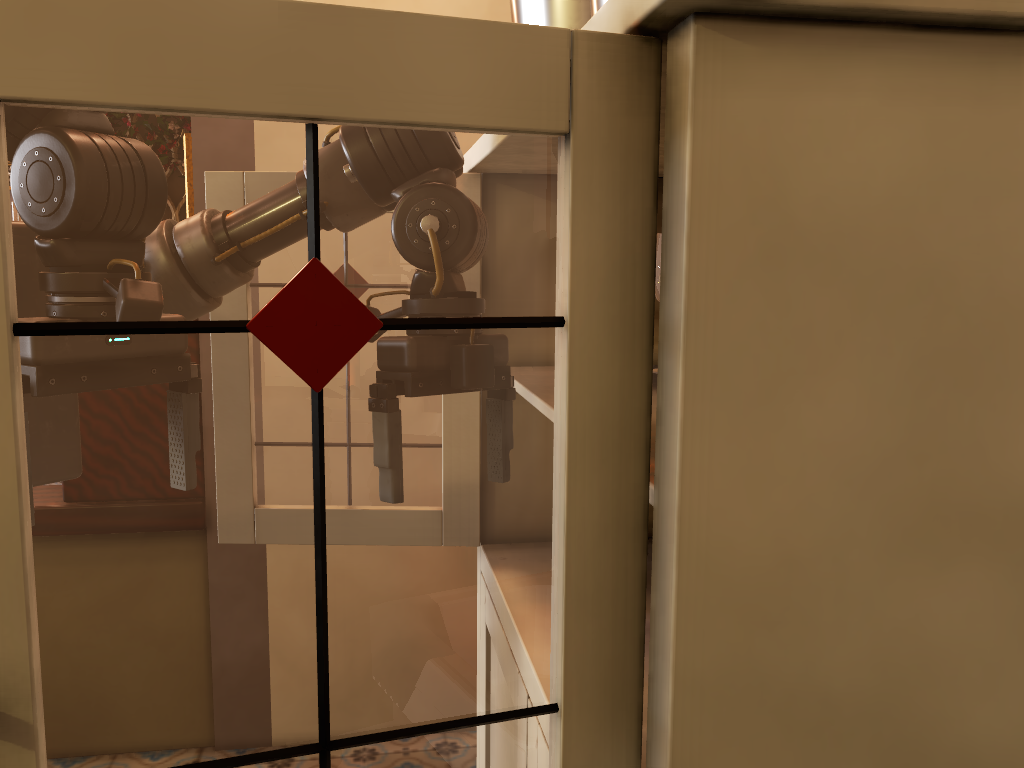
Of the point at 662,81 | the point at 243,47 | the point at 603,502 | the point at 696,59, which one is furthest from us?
the point at 662,81

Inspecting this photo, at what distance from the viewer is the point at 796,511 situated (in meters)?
0.497

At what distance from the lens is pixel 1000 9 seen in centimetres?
45.6

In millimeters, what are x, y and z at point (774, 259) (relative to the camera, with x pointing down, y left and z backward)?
(-66, -140, -475)

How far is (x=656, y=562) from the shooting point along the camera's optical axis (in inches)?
20.40

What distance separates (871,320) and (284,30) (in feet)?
1.116

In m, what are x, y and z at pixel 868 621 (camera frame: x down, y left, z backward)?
(0.137, -0.205, -0.513)

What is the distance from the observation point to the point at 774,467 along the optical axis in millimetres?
491

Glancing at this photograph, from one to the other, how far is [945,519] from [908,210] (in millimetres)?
178

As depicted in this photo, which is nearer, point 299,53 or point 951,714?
point 299,53

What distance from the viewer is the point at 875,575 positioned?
510mm

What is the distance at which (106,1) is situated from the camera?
0.401 metres

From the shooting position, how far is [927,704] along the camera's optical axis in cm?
52.7

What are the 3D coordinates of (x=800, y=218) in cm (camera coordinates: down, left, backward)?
(-8.8, -15.4, -47.4)

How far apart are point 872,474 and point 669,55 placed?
0.258 meters

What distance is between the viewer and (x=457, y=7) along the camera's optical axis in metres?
2.262

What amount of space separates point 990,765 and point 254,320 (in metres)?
0.503

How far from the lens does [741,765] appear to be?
20.17 inches

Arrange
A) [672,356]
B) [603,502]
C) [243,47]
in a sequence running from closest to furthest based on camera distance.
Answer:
[243,47] < [672,356] < [603,502]

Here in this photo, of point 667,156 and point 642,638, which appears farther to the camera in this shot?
point 642,638

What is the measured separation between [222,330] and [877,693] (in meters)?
0.420

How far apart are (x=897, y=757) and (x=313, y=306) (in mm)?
427

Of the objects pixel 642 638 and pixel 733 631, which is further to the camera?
pixel 642 638
